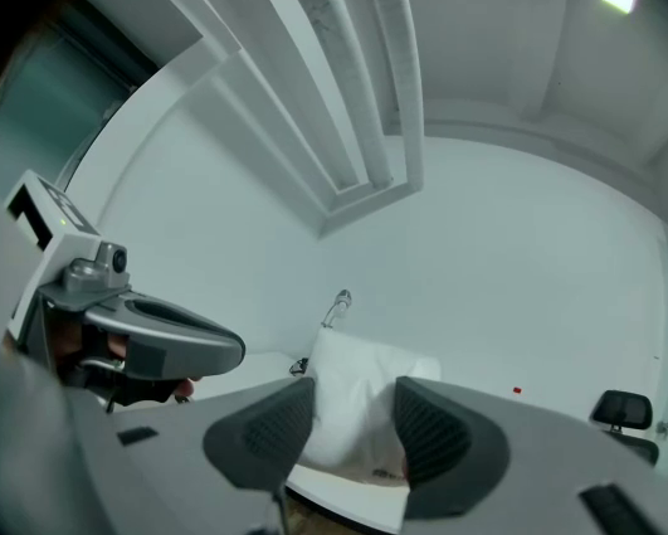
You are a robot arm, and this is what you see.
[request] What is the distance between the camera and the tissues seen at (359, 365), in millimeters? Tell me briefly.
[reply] Roughly 109 millimeters from the viewpoint.
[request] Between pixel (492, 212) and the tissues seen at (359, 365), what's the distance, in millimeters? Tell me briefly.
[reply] Roughly 1113 millimeters.
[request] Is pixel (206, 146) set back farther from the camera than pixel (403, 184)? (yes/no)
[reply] no
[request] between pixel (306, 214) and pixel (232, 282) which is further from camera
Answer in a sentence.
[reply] The farther one is pixel (306, 214).
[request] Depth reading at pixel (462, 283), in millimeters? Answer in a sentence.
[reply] Pixel (462, 283) sits about 756 millimeters away.
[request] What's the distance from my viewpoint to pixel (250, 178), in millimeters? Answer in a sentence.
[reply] The depth is 726 millimeters.
